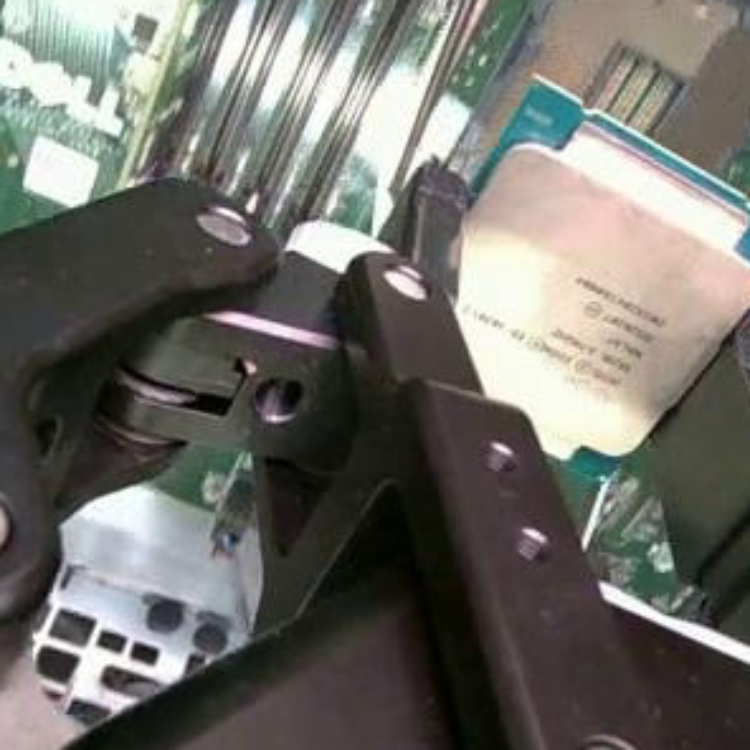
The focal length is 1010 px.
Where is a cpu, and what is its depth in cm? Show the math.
Position in the image: (614, 300)
Opposite edges: (467, 216), (707, 359)
Size in pixels = √((707 − 467)² + (359 − 216)²) = 279 px
Physical size ≈ 4.2 cm
Distance from the camera = focal length × physical size / size in pixels = 1010 × 4.2 / 279 = 15.2 cm
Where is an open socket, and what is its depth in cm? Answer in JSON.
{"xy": [662, 34], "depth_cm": 18.6}
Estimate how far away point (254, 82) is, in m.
0.191
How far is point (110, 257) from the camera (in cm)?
9.2
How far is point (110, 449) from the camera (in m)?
0.100
